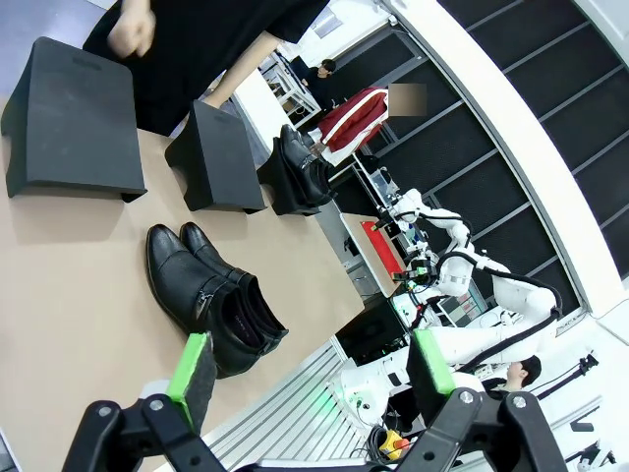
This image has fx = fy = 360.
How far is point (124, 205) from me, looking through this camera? approximately 544mm
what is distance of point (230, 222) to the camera approximately 814mm
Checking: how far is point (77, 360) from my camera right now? approximately 337mm
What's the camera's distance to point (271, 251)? approximately 911mm
